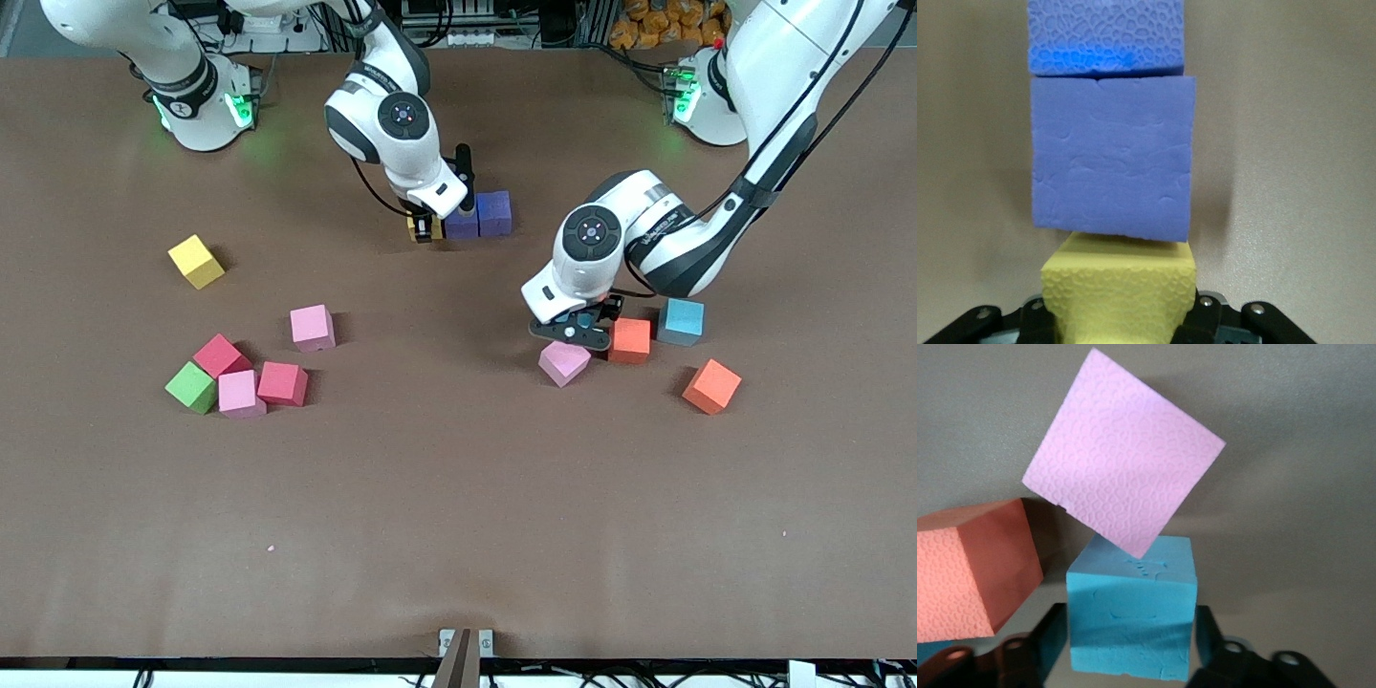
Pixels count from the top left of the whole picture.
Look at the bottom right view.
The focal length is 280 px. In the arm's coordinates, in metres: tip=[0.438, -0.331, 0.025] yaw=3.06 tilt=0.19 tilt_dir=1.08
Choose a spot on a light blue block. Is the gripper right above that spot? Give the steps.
Light blue block: pixel (1130, 613)
Going straight down, the gripper lands at: (1130, 623)
Gap right in the image ≈ 0.004 m
Gap up in the image ≈ 0.025 m
Image right, in the arm's axes = (cos(yaw), sin(yaw)) = (cos(3.06), sin(3.06)) = (-0.997, 0.082)
Image up, in the arm's axes = (-sin(yaw), cos(yaw)) = (-0.082, -0.997)
Move = gap right * image right + gap up * image up = 0.004 * (-0.997, 0.082) + 0.025 * (-0.082, -0.997) = (-0.006, -0.025) m
Goal = tip + move = (0.438, -0.331) + (-0.006, -0.025) = (0.432, -0.356) m
Length of the move = sqrt((-0.006)^2 + (-0.025)^2) = 0.026 m
Lined up (within 0.02 m)? 0.026 >= 0.02, so no
